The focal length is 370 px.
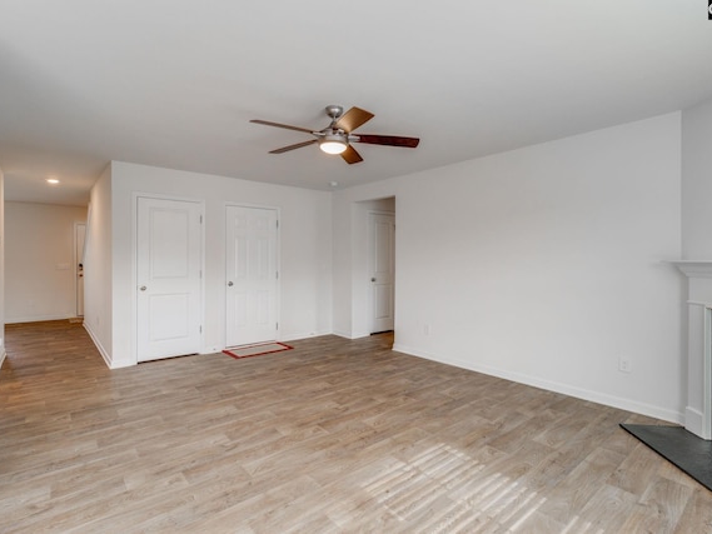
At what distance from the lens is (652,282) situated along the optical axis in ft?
10.0

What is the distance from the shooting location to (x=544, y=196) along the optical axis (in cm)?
365

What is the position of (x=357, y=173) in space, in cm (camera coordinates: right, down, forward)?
(1, -123, 483)

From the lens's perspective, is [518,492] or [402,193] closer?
[518,492]

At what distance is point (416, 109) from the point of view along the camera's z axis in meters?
2.82

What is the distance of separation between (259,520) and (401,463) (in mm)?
909

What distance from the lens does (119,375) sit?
3.92m

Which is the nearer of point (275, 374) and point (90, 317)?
point (275, 374)

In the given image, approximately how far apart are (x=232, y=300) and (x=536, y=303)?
12.6ft

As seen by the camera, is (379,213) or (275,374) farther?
(379,213)

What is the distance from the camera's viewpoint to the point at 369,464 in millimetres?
2275

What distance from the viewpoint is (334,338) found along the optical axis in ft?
19.4

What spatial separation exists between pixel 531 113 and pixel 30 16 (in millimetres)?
3156

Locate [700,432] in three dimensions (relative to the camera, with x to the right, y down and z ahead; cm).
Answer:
(240, 115, 266)

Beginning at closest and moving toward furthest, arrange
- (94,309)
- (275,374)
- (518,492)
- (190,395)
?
(518,492), (190,395), (275,374), (94,309)

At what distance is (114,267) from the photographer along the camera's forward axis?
4.26m

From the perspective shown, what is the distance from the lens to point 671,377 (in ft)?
9.75

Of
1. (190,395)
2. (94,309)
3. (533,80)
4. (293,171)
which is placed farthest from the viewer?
(94,309)

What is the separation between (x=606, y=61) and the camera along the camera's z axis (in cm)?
222

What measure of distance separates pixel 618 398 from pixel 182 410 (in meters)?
3.68

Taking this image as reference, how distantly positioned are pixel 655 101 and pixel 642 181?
2.04 ft

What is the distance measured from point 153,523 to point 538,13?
119 inches

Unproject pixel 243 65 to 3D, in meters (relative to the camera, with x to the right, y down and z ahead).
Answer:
(-0.67, -1.20, 2.19)
